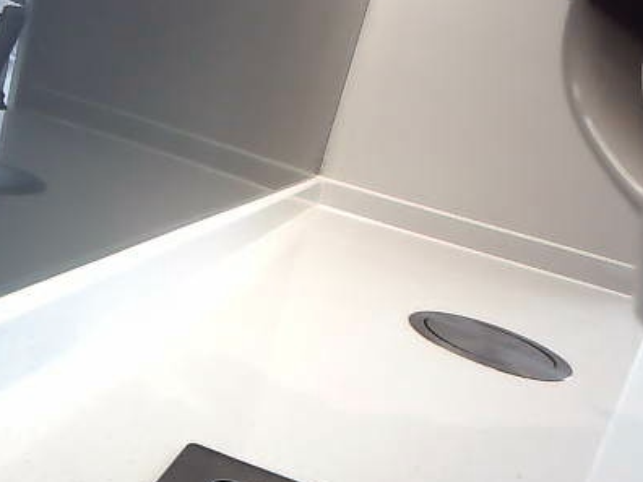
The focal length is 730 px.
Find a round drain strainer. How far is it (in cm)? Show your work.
Location: (496, 348)
Edges: (412, 316), (568, 374)
Span in pixels = sqrt((568 - 412)^2 + (374 - 316)^2) = 166 px
True span ≈ 16.4 cm
Distance from the camera = focal length * true span / span in pixels = 730 * 16.4 / 166 = 72.1 cm
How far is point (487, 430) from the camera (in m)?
0.558
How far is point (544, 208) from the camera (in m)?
1.223
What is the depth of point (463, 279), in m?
1.048
